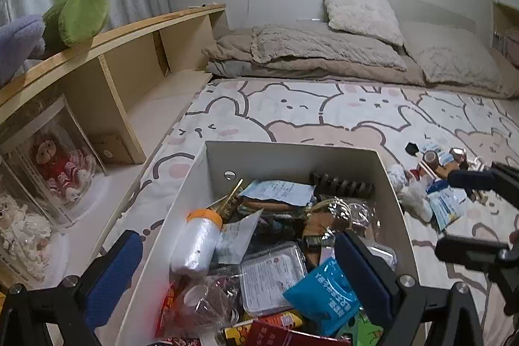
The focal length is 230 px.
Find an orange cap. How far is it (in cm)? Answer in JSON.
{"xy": [200, 213], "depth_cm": 28.3}
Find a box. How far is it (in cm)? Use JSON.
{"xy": [221, 162], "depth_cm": 36.3}
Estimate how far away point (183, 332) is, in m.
0.172
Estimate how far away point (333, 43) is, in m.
0.779
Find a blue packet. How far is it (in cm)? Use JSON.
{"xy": [324, 297], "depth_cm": 17.6}
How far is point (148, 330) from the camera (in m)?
0.173
